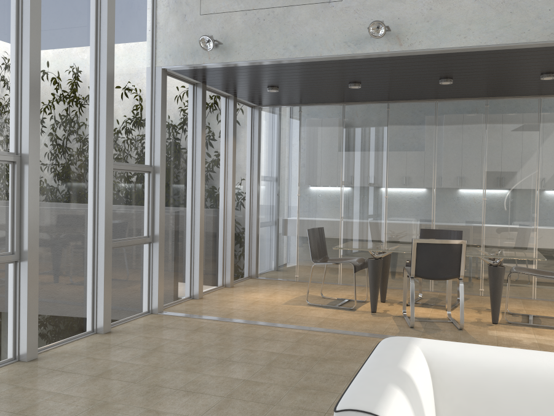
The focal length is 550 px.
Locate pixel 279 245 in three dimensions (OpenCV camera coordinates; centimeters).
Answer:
(4, 58, 844)

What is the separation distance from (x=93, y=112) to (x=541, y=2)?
161 inches

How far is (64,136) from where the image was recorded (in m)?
4.77

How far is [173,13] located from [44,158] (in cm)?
228

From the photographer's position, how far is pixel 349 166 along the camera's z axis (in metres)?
8.05

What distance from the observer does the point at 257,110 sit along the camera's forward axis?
852cm

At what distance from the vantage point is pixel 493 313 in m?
5.79

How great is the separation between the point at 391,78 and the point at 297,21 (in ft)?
4.73

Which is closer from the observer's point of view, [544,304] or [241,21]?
[241,21]

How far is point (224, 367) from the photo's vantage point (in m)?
4.25

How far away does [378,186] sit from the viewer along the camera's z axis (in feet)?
25.8

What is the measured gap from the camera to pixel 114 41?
204 inches

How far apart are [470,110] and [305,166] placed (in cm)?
247

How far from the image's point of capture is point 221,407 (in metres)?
3.47

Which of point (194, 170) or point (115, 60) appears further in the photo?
point (194, 170)

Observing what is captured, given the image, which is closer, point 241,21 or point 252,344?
point 252,344

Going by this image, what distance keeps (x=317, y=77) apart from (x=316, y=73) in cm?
20

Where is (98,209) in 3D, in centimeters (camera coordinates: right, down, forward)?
(-167, 1, 516)

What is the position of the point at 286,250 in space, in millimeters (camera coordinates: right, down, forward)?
(143, 648, 8396)

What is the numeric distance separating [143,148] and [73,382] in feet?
8.97

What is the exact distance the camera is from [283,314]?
6.12m

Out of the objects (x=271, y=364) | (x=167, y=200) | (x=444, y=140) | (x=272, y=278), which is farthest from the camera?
(x=272, y=278)

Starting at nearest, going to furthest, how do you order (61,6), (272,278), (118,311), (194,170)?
(61,6), (118,311), (194,170), (272,278)
